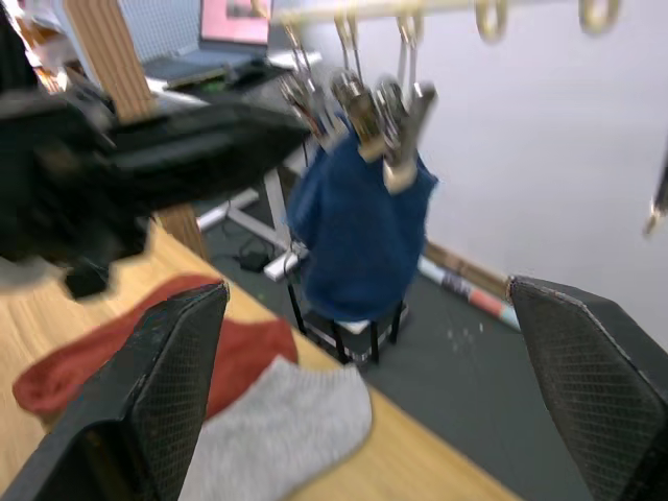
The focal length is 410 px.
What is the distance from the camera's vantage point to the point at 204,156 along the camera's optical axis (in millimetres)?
138

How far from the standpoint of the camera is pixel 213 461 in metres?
0.285

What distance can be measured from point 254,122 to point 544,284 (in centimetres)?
10.6

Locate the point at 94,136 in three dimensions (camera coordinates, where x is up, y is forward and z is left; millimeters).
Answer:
(34, 125, 74)

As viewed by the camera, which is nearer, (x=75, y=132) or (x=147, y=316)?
(x=147, y=316)

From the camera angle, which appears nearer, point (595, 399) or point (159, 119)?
point (595, 399)

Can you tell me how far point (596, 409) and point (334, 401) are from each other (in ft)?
0.868

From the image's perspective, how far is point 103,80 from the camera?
1.345ft

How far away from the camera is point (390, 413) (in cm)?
30.7

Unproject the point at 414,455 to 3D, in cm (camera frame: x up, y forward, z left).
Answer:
(-14.5, 28.2, -5.6)

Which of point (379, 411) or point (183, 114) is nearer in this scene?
point (183, 114)

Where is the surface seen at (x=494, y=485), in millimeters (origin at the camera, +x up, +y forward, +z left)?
(-154, 260, -104)

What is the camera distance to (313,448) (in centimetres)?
28.9

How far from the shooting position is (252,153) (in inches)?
5.71

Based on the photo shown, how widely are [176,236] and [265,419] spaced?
29.6 centimetres

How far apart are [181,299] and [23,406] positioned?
1.145 ft

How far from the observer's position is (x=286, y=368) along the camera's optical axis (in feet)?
1.125

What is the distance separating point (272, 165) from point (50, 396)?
12.51 inches

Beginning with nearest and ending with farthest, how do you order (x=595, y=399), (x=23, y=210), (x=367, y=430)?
(x=595, y=399)
(x=23, y=210)
(x=367, y=430)

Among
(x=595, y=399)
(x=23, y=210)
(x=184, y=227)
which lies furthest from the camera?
(x=184, y=227)

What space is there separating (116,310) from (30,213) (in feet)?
1.024

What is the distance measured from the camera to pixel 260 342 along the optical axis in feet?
1.178

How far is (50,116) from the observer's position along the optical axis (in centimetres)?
11.7
